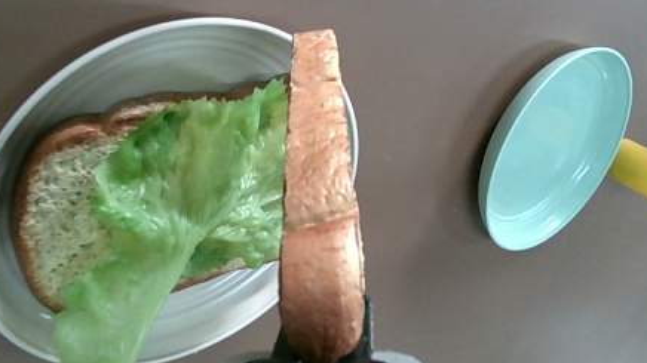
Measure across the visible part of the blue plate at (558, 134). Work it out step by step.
True size ~ 19.2 cm
Edges: (503, 246), (603, 47)
Size in the image = sqrt((603 - 503)**2 + (246 - 47)**2) = 223 px
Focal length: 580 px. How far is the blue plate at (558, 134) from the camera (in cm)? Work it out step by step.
Distance from the camera = focal length * true size / size in the image = 580 * 19.2 / 223 = 49.9 cm
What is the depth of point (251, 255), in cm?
29.8
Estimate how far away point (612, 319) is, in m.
0.890
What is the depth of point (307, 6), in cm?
31.4
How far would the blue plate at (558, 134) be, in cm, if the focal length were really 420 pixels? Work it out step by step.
Distance from the camera = focal length * true size / size in the image = 420 * 19.2 / 223 = 36.2 cm
